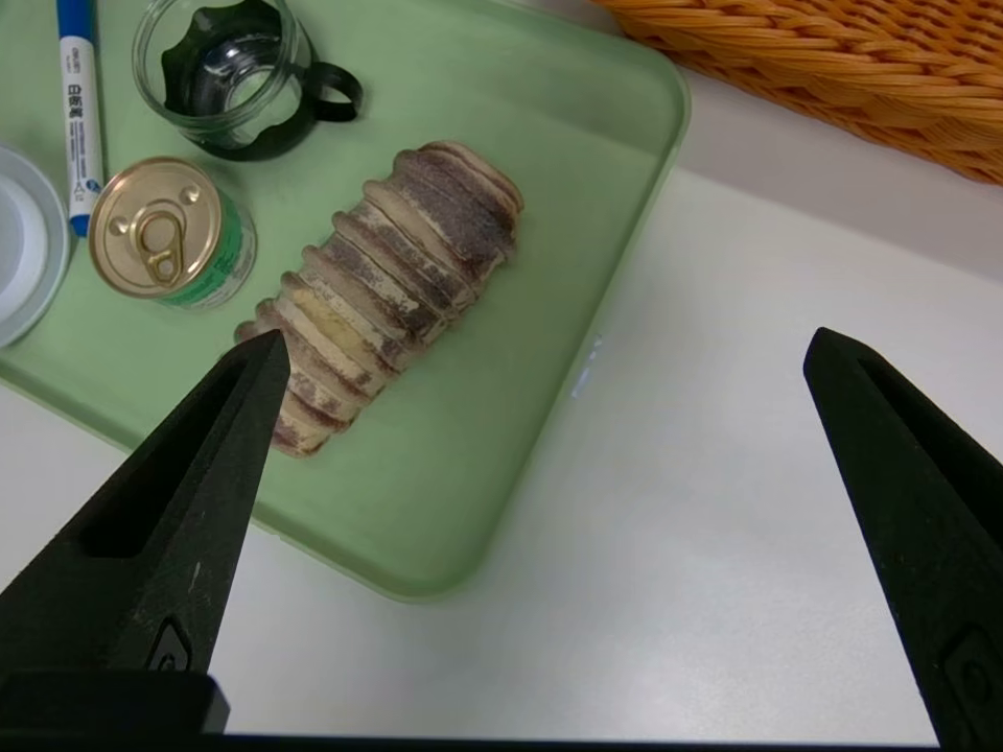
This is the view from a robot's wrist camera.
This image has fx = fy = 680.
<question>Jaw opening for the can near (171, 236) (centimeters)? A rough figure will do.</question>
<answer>7 centimeters</answer>
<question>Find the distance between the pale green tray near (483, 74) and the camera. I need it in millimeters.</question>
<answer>327 millimeters</answer>
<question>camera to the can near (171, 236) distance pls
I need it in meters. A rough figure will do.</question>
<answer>0.30 meters</answer>
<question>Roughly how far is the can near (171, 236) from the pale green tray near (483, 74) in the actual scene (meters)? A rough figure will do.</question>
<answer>0.16 meters</answer>
